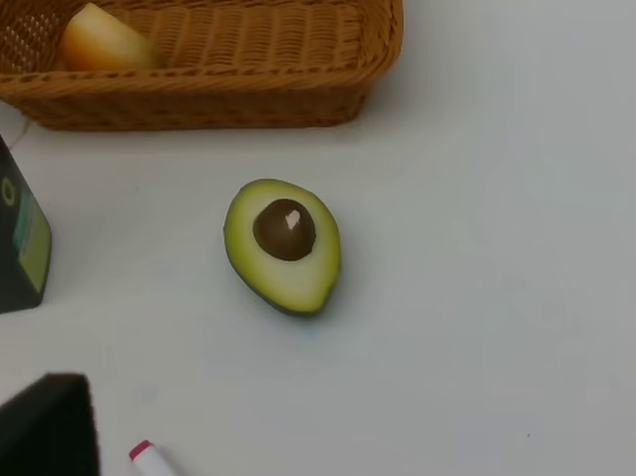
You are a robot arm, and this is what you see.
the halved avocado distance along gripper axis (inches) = 12
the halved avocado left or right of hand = left
